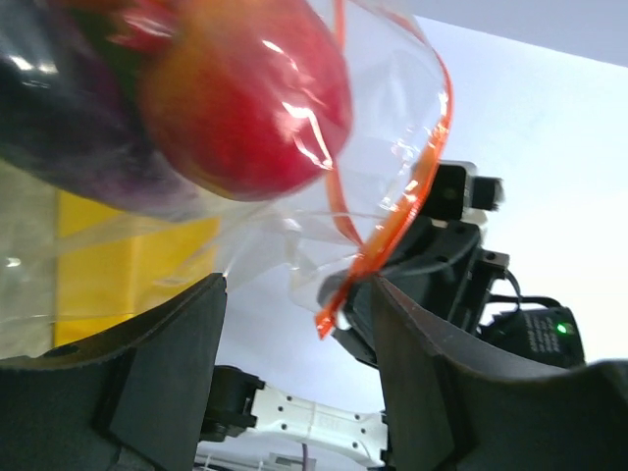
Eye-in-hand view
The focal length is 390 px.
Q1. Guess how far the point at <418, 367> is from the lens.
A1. Around 8.2 centimeters.

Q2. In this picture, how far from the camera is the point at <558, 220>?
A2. 81.1 centimeters or so.

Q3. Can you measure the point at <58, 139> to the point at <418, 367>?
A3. It comes to 10.9 centimeters.

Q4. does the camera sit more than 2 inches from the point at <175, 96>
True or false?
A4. true

